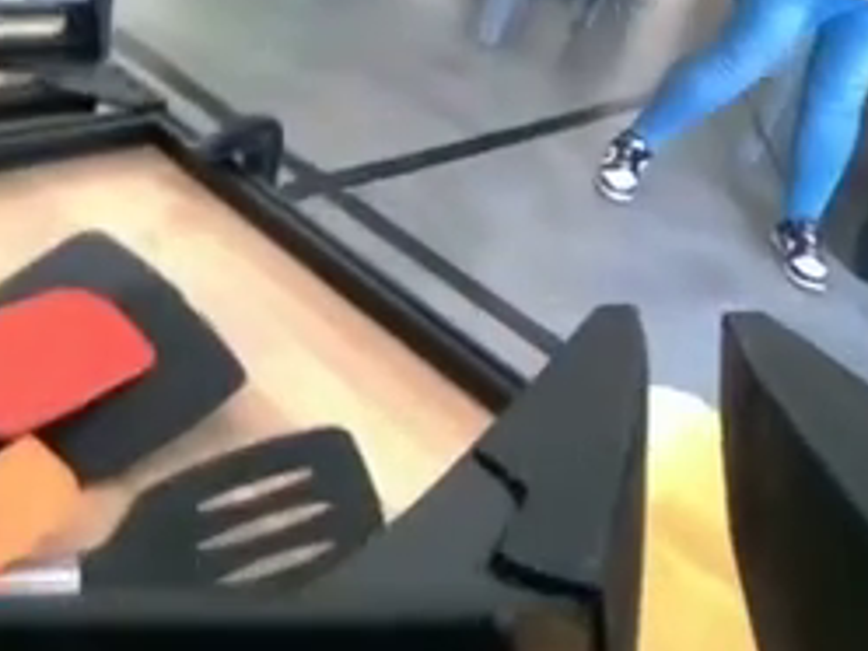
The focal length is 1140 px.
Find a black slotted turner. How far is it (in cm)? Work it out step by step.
Pixel: (260, 519)
Endpoints: (81, 573), (373, 485)
Size in the image = √((373 − 81)² + (573 − 485)²) = 305 px
Physical size ≈ 12.1 cm
Depth = focal length × physical size ÷ size in the image = 1140 × 12.1 ÷ 305 = 45.2 cm
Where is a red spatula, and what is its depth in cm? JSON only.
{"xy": [50, 351], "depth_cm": 52.2}
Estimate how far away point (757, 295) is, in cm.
268.3
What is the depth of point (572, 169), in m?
2.99
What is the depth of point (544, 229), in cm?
264.8
